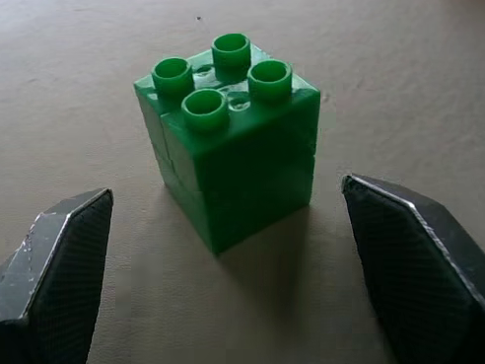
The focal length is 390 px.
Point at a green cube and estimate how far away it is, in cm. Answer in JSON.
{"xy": [230, 145], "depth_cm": 7.9}
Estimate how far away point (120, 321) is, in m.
0.091
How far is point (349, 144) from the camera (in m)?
0.119
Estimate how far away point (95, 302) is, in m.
0.091
